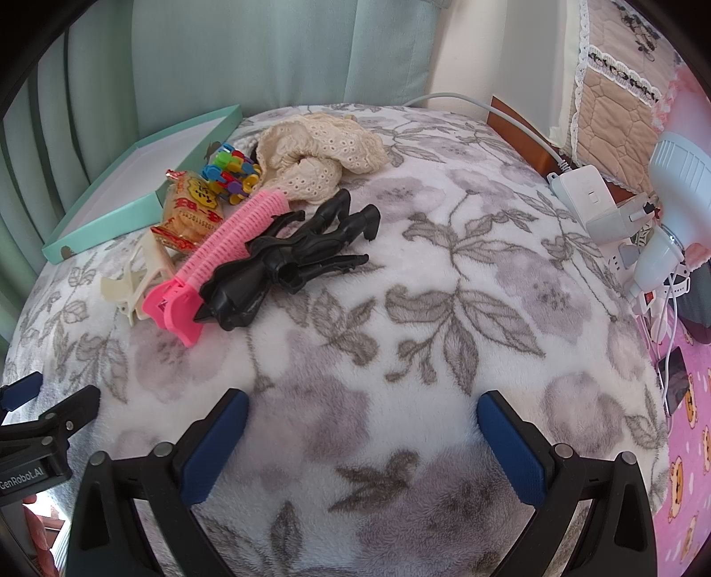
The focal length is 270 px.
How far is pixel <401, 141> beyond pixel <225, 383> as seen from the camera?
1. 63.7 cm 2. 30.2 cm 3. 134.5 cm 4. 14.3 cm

4

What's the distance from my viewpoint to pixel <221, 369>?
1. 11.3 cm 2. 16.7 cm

1

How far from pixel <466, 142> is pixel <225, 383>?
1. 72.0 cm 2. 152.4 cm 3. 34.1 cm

3

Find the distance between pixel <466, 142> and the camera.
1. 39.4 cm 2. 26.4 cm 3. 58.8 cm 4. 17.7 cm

2

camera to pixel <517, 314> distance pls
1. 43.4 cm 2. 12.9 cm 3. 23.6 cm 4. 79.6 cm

2

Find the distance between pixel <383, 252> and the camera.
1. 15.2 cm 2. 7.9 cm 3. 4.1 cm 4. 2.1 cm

1

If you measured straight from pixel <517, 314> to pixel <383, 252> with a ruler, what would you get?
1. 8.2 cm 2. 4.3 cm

1

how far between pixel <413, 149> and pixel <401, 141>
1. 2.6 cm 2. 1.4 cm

1

